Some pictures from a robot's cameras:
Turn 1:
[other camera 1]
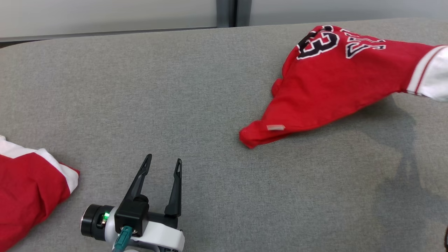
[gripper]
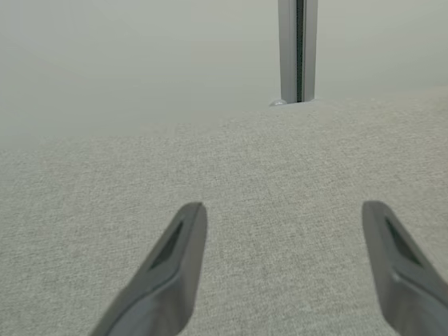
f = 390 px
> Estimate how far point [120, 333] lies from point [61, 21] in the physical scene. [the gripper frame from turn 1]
Approx. 65 cm
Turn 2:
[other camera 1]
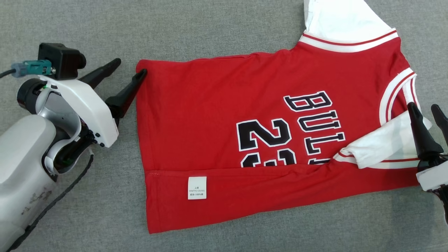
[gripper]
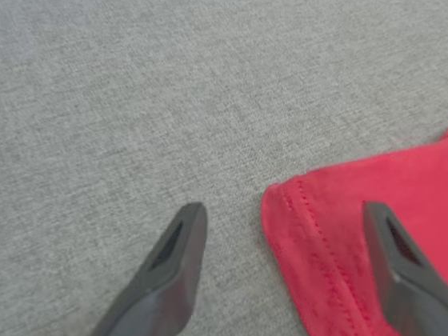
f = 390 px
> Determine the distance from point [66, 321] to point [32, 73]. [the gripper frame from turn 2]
Approx. 9 cm
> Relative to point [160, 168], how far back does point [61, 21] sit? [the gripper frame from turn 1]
Approx. 33 cm
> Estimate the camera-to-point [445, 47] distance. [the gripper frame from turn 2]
Approx. 20 cm
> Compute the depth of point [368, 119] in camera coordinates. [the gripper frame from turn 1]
Approx. 34 cm
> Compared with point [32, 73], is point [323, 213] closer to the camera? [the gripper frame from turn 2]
Yes
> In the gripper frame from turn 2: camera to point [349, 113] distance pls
Approx. 16 cm
